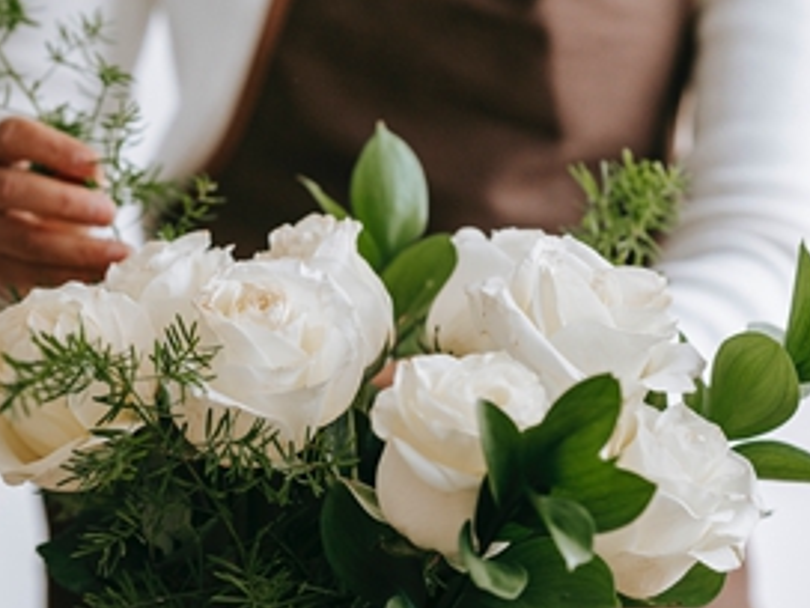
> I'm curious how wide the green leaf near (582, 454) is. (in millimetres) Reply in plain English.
About 35 millimeters.
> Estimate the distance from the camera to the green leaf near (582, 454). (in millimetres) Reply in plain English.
The camera is 863 millimeters from the green leaf near (582, 454).
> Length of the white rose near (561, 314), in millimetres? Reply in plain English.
98 millimeters, roughly.
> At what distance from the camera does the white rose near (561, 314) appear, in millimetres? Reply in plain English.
It's about 906 millimeters away.
